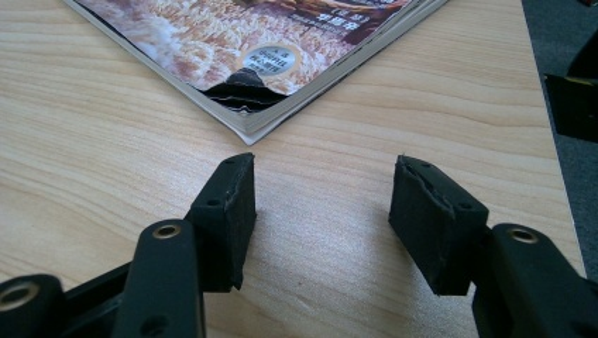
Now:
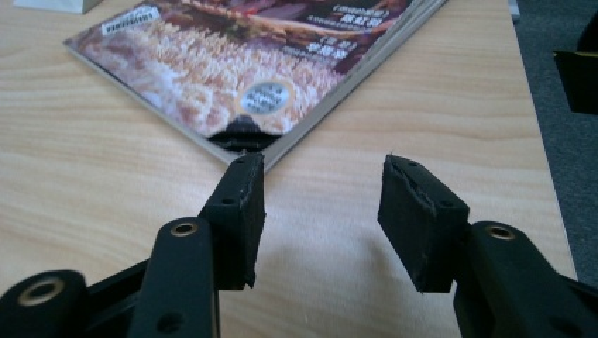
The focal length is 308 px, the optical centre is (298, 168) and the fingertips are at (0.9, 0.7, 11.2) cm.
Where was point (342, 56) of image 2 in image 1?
[353, 27]
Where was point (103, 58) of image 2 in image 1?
[97, 5]
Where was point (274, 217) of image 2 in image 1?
[271, 182]
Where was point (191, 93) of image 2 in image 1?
[190, 49]
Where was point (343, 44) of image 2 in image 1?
[355, 17]
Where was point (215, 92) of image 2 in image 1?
[216, 50]
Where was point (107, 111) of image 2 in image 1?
[97, 62]
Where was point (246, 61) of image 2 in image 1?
[251, 24]
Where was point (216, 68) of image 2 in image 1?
[219, 27]
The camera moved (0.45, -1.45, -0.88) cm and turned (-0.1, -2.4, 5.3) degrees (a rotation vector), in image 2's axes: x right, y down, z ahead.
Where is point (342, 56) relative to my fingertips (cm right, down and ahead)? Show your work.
Match in image 1: (353, 27)
Lens distortion: small
With the camera's turn undone = (353, 27) rotated by (0.1, 2.4, -5.3) degrees = (353, 20)
Parallax in y = 20 - 56 = -36 px
Pixels from centre = 20 - 168 = -148 px
Depth = (focal length · move down - pixels from centre · move ahead) / parallax = (308 · (-1.45) - (-148) · (-0.88)) / (-36) = (-446.6 - 130.24) / (-36) = -576.84 / (-36) = 16.0 cm
Right of the camera = (x - centre x) · depth / focal length = (342 - 298) · 16.0 / 308 = 2.3 cm
Down from the camera = (y - centre y) · depth / focal length = (56 - 168) · 16.0 / 308 = -5.8 cm
From the fingertips = (right, down, depth) - fingertips = (2.3, -5.8, 16.0) - (0.9, 0.7, 11.2) = (1.4, -6.5, 4.8) cm
Between the fingers? no
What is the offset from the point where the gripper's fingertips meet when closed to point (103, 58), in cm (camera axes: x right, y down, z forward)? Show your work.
Match in image 1: (97, 5)
Lens distortion: small
With the camera's turn undone = (97, 5) rotated by (0.1, 2.4, -5.3) degrees = (101, 27)
Parallax in y = 27 - 58 = -31 px
Pixels from centre = 27 - 168 = -141 px
Depth = (focal length · move down - pixels from centre · move ahead) / parallax = (308 · (-1.45) - (-141) · (-0.88)) / (-31) = (-446.6 - 124.08) / (-31) = -570.68 / (-31) = 18.4 cm
Right of the camera ≈ -11.8 cm
Down from the camera ≈ -6.7 cm
From the fingertips = (right, down, depth) - fingertips = (-11.8, -6.7, 18.4) - (0.9, 0.7, 11.2) = (-12.7, -7.4, 7.2) cm
Between the fingers? no
